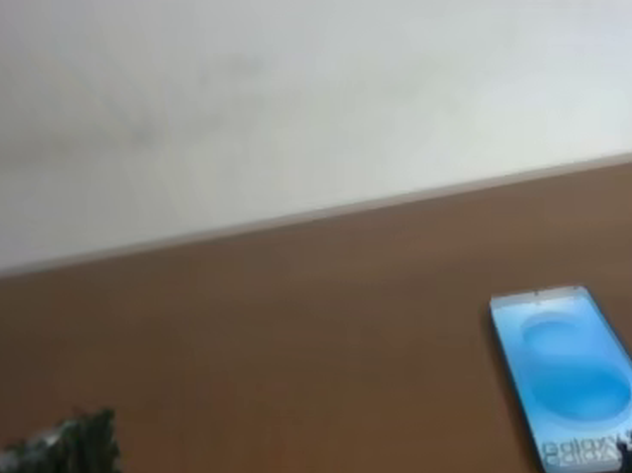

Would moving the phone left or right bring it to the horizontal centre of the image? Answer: Left.
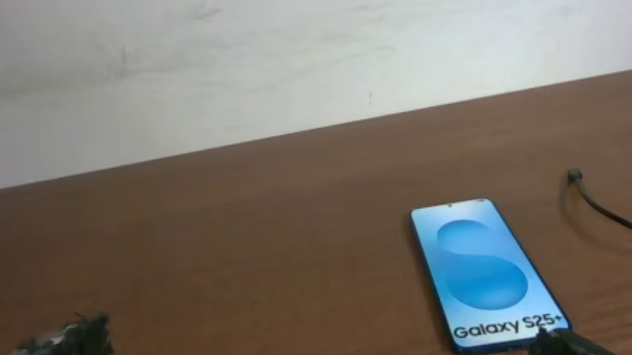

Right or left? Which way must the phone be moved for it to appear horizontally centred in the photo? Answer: Left.
